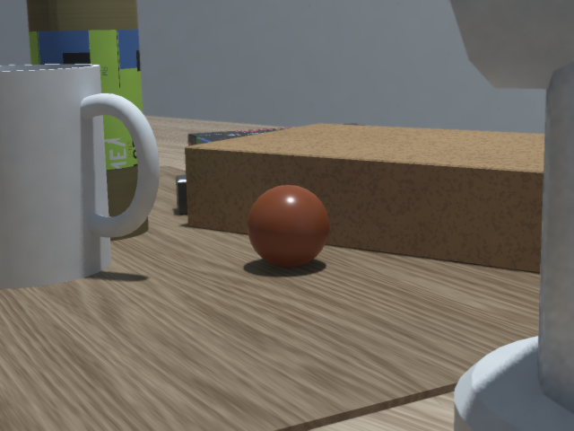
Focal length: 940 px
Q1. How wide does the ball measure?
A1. 0.038m

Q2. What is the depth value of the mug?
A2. 0.429m

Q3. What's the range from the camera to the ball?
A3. 0.433m

